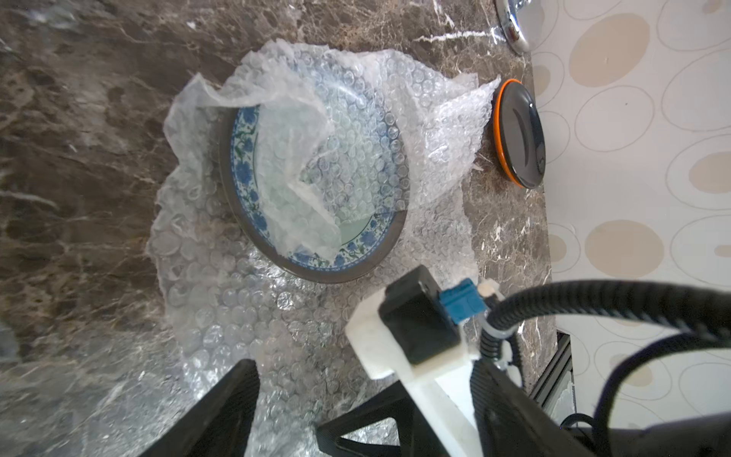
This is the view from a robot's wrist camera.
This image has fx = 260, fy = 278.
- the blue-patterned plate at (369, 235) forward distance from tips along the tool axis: 0.13 m
